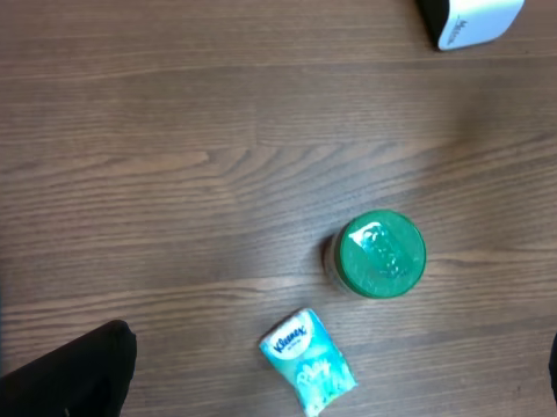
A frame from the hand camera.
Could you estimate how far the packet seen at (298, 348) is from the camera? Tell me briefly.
The packet seen at (298, 348) appears at a camera distance of 302 millimeters.
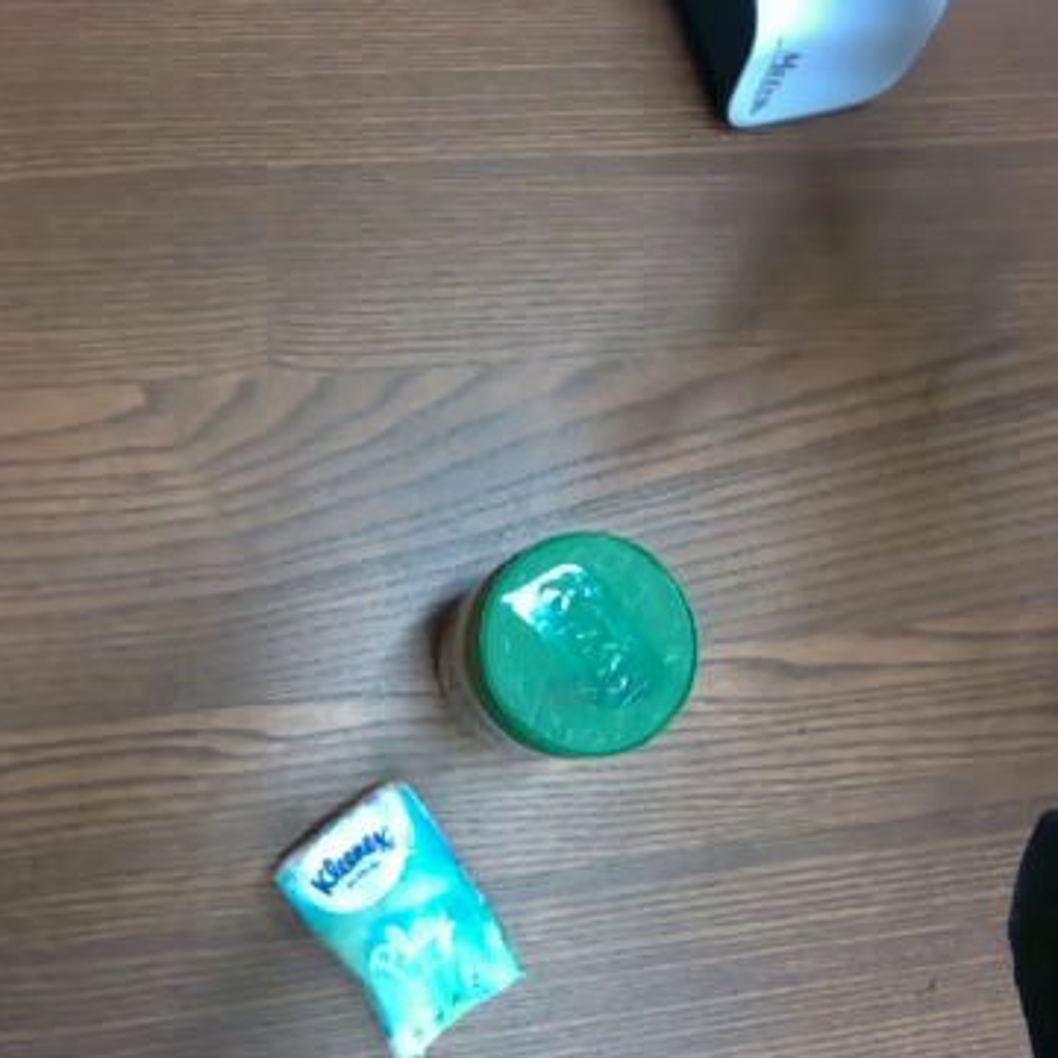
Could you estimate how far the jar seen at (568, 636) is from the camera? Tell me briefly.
The jar seen at (568, 636) appears at a camera distance of 271 millimeters.
